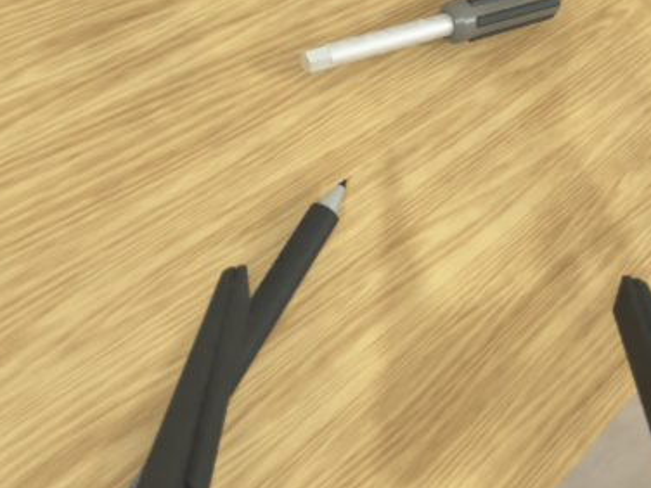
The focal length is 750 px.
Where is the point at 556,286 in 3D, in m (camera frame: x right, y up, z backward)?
(0.103, -0.019, -0.327)

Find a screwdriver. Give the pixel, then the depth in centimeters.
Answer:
(449,25), 32.7 centimeters

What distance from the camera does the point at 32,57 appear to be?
10.79 inches

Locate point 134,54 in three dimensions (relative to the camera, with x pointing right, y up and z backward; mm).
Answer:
(-71, 72, -287)

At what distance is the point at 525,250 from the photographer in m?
0.326

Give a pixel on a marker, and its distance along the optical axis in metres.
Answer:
[279, 284], 0.270 metres

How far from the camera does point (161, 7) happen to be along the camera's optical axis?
0.973 ft

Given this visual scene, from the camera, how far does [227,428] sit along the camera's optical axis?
0.263 metres

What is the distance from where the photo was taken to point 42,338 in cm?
25.1

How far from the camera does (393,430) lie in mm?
283

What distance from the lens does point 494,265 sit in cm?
31.8

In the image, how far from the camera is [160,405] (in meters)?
0.258
